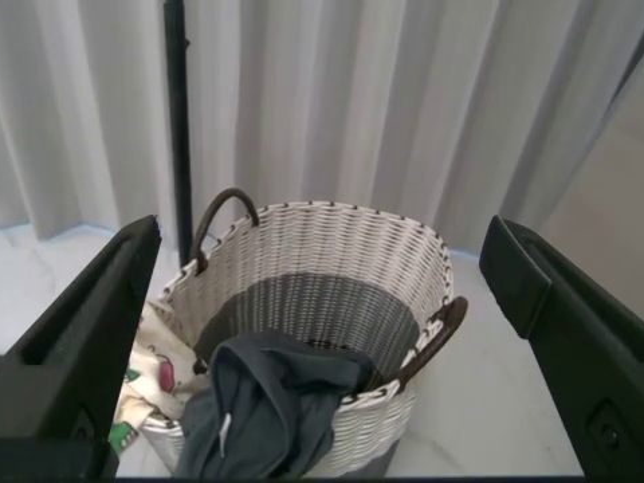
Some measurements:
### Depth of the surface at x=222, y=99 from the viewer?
114 centimeters

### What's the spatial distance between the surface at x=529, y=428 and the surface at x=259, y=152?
95 centimeters

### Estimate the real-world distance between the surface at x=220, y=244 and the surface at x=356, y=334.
37 centimeters

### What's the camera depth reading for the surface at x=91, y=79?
107 centimeters

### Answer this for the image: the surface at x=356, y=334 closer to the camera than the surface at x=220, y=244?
Nope

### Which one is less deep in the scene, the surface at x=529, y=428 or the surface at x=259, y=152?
The surface at x=529, y=428

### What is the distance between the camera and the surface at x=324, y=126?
122 centimeters

